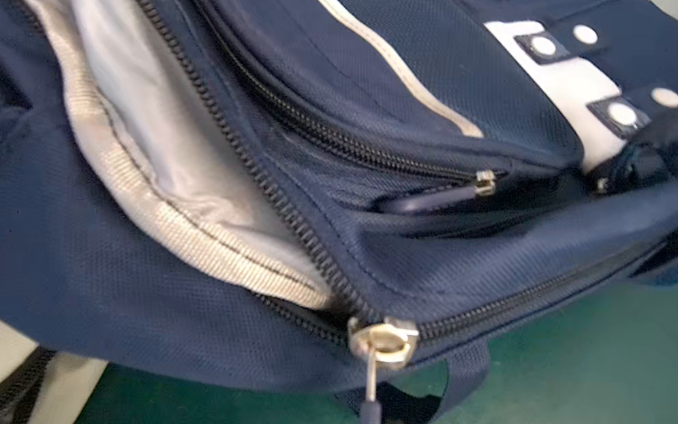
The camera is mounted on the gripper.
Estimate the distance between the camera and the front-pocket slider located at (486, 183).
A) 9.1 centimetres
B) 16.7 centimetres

B) 16.7 centimetres

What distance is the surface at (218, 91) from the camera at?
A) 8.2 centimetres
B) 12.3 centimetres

B) 12.3 centimetres

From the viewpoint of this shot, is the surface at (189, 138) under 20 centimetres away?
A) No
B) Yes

B) Yes

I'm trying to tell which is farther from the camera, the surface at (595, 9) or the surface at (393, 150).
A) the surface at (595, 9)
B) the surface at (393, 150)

A) the surface at (595, 9)

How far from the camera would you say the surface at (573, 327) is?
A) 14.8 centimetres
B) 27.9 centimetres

B) 27.9 centimetres

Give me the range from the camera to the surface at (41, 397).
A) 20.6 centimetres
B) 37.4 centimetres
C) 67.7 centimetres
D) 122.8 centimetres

A) 20.6 centimetres

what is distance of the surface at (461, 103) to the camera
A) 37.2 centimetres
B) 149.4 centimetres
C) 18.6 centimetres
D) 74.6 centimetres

C) 18.6 centimetres

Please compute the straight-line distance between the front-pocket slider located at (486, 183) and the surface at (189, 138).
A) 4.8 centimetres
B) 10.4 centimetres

B) 10.4 centimetres

